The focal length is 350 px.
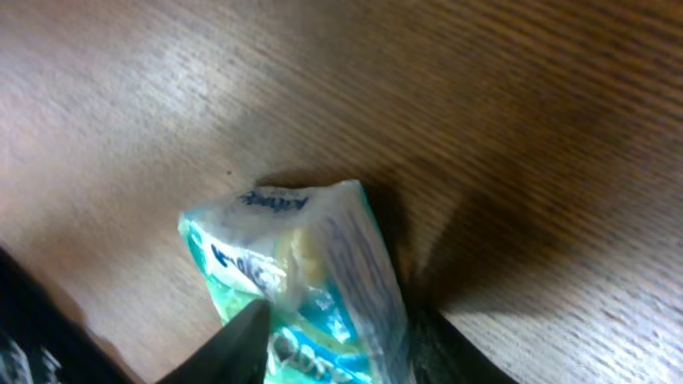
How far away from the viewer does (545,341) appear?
0.284 feet

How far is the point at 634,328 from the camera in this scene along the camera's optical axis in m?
0.075

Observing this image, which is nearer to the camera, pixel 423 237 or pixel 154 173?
pixel 423 237

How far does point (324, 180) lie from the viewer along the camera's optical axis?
0.101 m

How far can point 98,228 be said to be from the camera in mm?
185

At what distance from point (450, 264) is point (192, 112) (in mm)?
96

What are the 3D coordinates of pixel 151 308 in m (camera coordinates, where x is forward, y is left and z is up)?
(0.186, 0.101, -0.064)

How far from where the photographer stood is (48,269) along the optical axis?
239 mm

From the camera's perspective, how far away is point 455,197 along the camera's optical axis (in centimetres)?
8.4

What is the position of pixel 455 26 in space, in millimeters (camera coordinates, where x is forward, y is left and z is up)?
(72, -24, 35)

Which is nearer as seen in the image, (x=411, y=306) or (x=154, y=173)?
(x=411, y=306)

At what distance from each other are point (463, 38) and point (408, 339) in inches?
2.98

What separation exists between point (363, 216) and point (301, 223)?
18 millimetres

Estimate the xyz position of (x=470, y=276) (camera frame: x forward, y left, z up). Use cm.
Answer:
(9.0, -3.4, -2.2)

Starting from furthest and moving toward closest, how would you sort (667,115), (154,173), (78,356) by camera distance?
1. (78,356)
2. (154,173)
3. (667,115)

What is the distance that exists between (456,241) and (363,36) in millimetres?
56

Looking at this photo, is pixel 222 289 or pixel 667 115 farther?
pixel 222 289

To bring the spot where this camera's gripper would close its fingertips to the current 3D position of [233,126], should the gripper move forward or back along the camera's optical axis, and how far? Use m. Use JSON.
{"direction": "forward", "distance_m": 0.018}

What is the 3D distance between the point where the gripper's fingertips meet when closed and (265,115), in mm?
63

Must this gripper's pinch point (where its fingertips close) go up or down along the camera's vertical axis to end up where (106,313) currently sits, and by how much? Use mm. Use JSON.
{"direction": "down", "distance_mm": 43}

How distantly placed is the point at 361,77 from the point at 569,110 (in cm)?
4.6

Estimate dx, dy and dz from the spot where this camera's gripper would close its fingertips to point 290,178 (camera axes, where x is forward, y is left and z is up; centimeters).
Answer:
(1.3, 1.5, 3.9)

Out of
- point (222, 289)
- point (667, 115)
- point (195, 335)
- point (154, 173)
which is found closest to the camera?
point (667, 115)

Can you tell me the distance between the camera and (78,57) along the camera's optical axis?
5.57 inches

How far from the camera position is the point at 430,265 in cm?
9.4

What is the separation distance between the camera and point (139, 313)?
0.194 meters

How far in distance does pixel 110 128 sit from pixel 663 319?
19.0 cm
